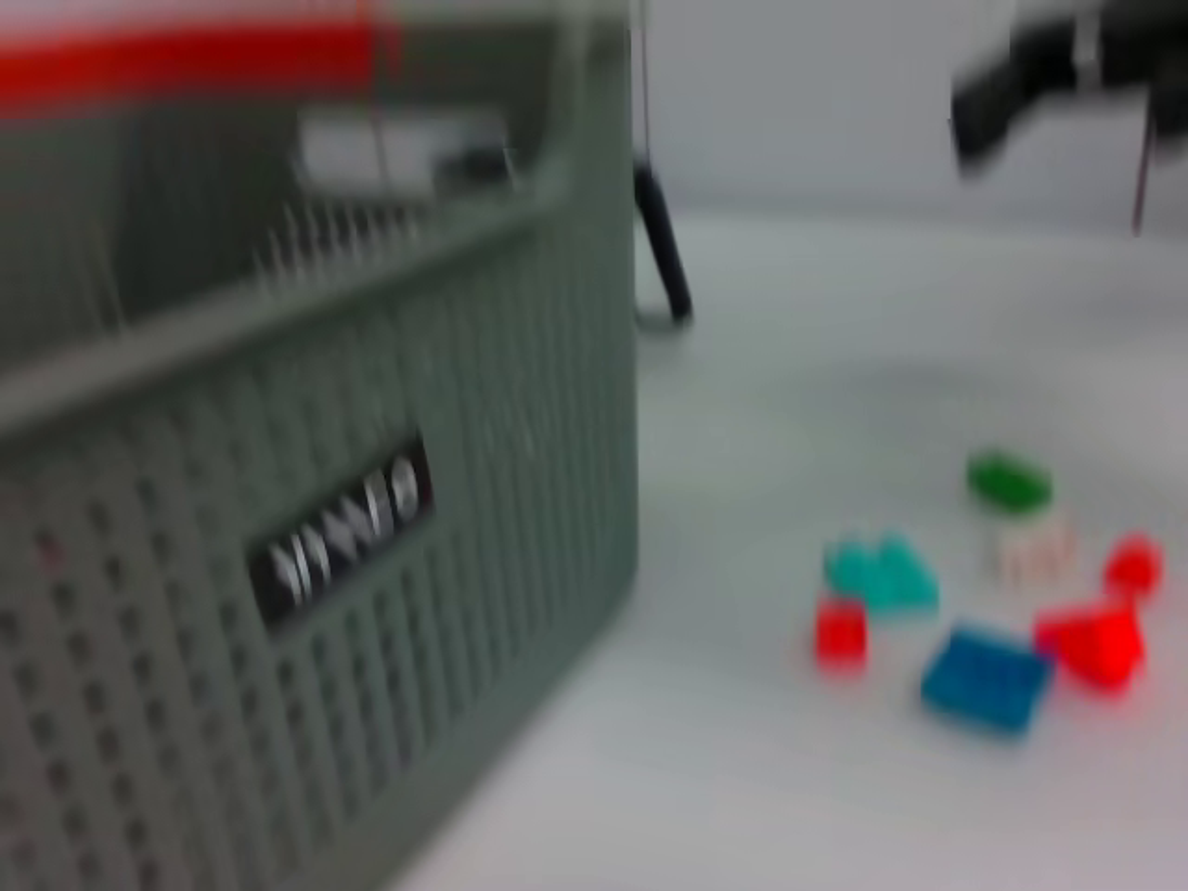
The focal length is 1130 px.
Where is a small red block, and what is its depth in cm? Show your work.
Location: (839, 617)
Opposite edges: (840, 600), (840, 665)
Span in the image = 665 − 600 = 65 px
True span ≈ 2.1 cm
Depth = focal length × true span / span in the image = 1130 × 2.1 / 65 = 36.5 cm
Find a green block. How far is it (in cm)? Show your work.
Location: (1008, 483)
Opposite edges: (969, 465), (1048, 502)
Span in the image = √((1048 − 969)² + (502 − 465)²) = 87 px
True span ≈ 3.3 cm
Depth = focal length × true span / span in the image = 1130 × 3.3 / 87 = 42.9 cm
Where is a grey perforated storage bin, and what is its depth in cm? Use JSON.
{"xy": [427, 370], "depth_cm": 27.0}
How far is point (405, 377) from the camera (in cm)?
26.4
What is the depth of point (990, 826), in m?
0.305
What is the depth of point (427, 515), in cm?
27.9
